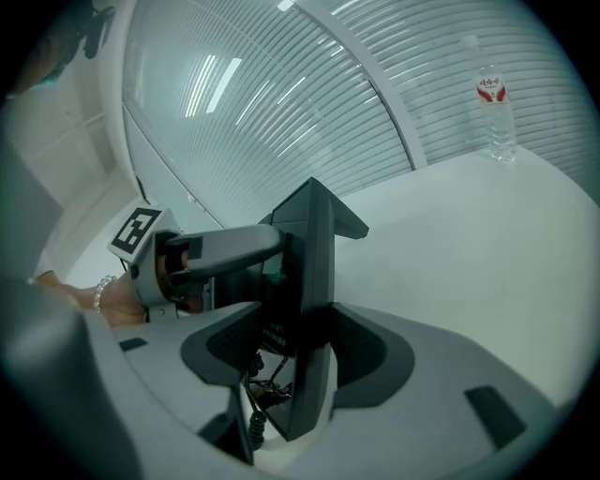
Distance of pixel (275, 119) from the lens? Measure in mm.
~360 mm.

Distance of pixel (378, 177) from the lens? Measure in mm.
~370 mm.

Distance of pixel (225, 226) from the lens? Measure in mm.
~932 mm.

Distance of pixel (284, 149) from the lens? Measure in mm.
~424 mm.

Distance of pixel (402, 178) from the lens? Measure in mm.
~295 mm.

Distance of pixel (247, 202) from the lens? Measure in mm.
~666 mm.

